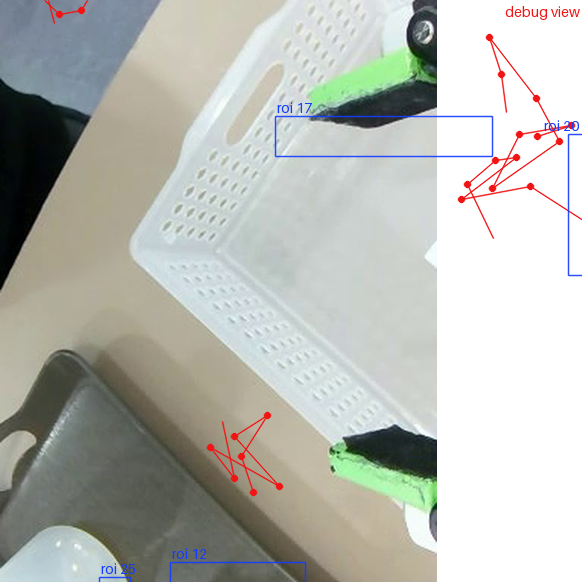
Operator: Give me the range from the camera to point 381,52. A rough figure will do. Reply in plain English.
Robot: It's 312 mm away.
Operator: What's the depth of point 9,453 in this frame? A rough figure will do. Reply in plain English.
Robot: Approximately 447 mm.
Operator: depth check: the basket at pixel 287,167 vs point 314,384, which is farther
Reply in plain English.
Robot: My answer is the basket at pixel 287,167.
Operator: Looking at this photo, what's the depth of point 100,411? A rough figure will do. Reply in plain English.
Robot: It's about 407 mm away.
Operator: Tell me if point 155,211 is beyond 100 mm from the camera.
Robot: yes
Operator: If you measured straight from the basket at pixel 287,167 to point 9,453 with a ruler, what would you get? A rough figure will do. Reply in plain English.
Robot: approx 334 mm
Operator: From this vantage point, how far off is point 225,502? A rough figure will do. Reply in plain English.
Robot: Roughly 362 mm.
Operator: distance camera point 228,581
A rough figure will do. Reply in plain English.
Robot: About 356 mm from the camera.
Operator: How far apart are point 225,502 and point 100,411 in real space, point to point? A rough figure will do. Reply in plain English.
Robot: 118 mm or so.
